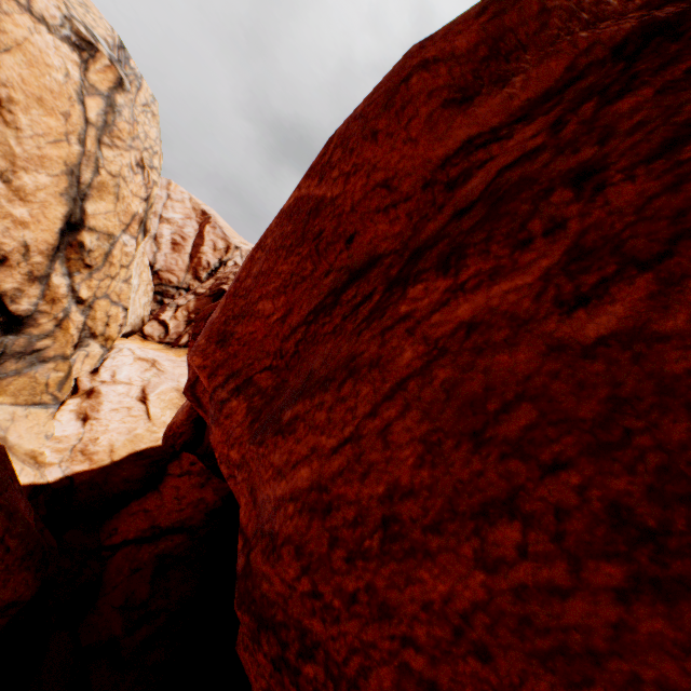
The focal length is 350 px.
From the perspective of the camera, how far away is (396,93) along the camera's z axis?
9.23 ft

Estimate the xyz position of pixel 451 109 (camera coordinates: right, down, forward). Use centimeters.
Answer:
(81, -180, 263)

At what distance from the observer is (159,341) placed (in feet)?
83.7

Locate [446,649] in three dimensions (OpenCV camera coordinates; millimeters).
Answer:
(458, 1379, 1567)

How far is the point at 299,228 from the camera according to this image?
345cm

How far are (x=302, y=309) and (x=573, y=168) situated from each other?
2244mm

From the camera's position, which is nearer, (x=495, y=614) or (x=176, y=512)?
(x=495, y=614)

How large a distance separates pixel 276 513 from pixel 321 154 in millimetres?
3277

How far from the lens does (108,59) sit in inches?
640

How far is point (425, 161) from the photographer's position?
2715 millimetres

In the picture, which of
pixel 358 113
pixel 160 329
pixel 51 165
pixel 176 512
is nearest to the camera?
pixel 358 113

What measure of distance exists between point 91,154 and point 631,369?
21880 mm

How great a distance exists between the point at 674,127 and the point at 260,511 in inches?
141

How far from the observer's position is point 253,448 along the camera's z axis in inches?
120

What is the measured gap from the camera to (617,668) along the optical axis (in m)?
1.25

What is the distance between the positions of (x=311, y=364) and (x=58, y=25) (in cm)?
2054

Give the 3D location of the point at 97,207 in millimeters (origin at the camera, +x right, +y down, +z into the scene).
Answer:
(-12495, -6942, 17422)

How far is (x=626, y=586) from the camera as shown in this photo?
4.19ft

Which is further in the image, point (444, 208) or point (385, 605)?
point (444, 208)

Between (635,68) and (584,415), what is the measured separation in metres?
2.46

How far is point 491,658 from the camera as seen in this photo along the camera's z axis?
4.79ft

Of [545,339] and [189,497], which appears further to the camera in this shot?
[189,497]

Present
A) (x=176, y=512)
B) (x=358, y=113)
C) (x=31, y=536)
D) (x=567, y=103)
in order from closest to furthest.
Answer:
(x=567, y=103) → (x=358, y=113) → (x=31, y=536) → (x=176, y=512)
